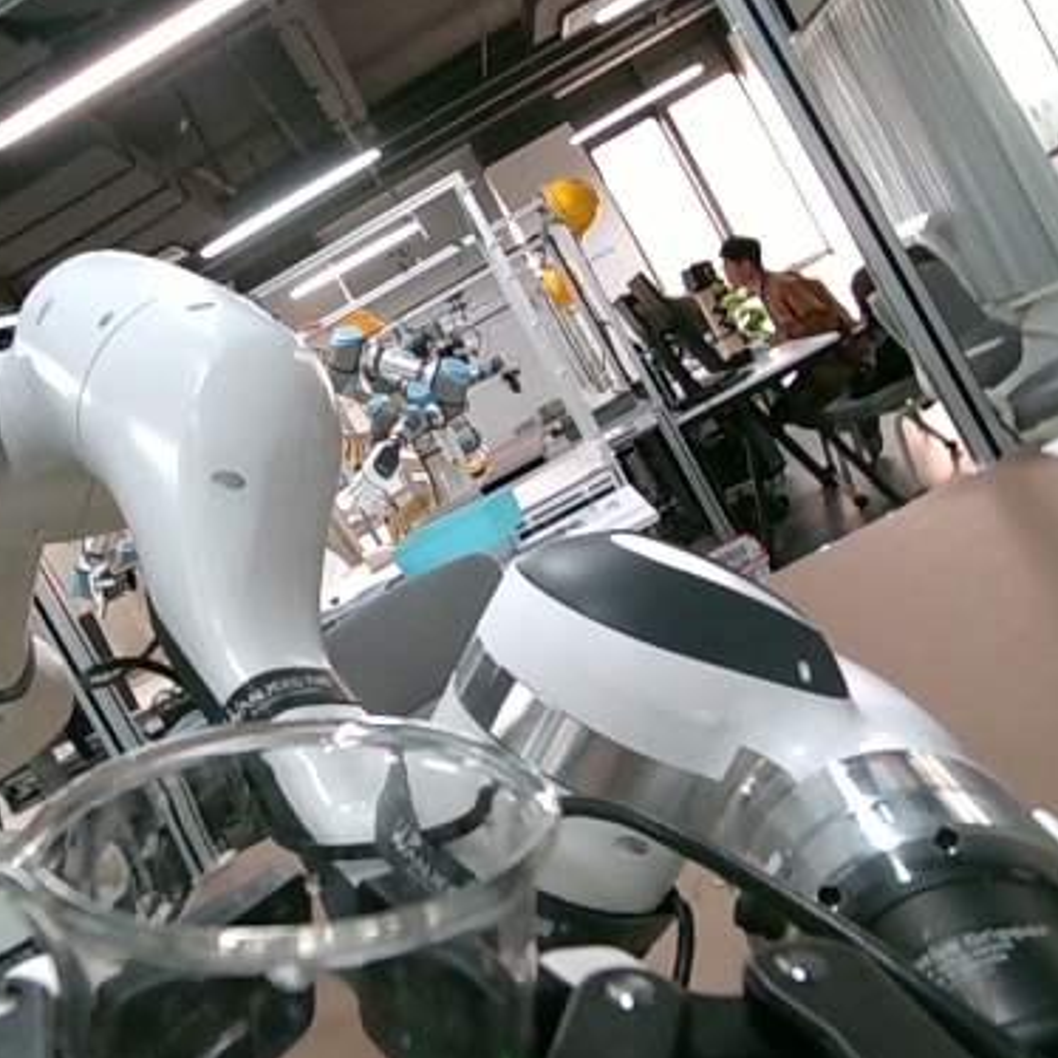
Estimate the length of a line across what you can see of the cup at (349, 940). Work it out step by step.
True size ≈ 4.8 cm
Endpoints: (41, 940), (533, 940)
Apparent size = 533 - 41 = 492 px
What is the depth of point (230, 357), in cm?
46.6
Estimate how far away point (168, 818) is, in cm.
14.1
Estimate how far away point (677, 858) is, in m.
0.340
